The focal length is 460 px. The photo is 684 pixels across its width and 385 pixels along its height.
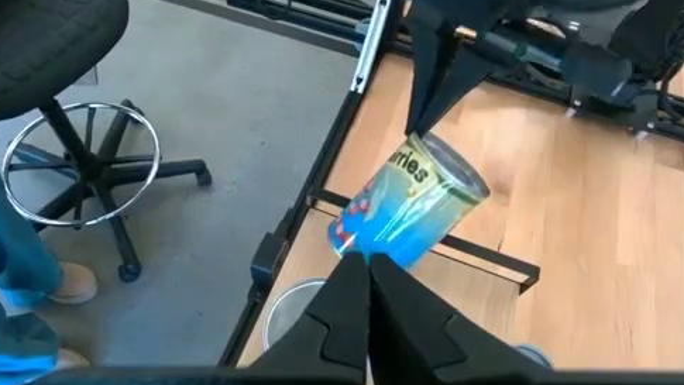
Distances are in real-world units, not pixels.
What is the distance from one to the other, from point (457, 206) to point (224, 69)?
1605 millimetres

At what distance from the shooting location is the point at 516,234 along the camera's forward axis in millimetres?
601

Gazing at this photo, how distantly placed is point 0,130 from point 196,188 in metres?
0.68

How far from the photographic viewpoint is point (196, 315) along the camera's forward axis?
124.0cm

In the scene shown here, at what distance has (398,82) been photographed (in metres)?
0.73

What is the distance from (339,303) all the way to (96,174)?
4.692 ft

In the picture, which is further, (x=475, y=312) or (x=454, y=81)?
(x=475, y=312)

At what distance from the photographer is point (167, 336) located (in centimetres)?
120.2

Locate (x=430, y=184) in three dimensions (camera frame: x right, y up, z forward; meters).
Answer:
(0.056, 0.005, 0.295)

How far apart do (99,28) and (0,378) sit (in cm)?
82.6

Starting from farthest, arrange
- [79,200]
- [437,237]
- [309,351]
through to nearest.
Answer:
[79,200] > [437,237] > [309,351]

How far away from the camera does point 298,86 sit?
172.1 cm

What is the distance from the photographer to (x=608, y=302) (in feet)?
1.85

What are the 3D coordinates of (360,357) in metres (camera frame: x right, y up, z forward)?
(0.002, -0.022, 0.060)

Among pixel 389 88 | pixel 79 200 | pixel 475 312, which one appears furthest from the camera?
pixel 79 200

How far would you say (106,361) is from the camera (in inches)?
45.29

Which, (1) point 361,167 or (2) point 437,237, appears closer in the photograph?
(2) point 437,237

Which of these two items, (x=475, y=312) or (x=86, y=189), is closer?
(x=475, y=312)

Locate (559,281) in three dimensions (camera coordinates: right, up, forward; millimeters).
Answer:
(266, -109, 573)

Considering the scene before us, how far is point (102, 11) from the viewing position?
0.88 meters

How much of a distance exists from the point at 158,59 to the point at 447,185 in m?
1.71

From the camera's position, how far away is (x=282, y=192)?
1472 mm

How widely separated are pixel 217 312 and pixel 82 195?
536 mm
